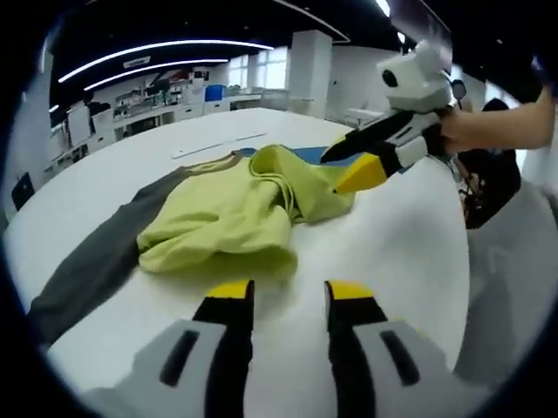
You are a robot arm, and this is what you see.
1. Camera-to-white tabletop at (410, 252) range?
around 179 millimetres
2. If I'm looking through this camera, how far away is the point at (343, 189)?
around 151 millimetres
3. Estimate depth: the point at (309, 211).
around 208 millimetres
